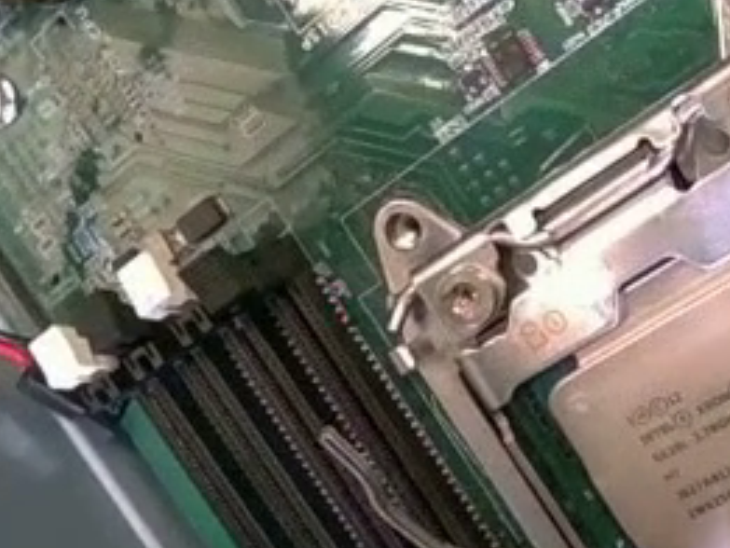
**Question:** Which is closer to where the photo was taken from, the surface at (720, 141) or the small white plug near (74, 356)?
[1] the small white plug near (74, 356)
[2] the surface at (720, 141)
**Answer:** 2

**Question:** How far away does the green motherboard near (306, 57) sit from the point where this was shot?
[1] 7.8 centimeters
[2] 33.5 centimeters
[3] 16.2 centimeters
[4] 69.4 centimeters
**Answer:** 3

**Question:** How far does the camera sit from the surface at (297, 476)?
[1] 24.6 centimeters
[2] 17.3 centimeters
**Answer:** 2

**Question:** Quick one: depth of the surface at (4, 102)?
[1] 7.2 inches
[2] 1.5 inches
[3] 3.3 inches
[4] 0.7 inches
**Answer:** 1

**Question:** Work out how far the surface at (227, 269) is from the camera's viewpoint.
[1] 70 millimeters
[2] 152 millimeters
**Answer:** 2

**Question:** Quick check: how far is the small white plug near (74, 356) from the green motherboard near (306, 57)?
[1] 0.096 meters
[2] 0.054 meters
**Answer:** 2

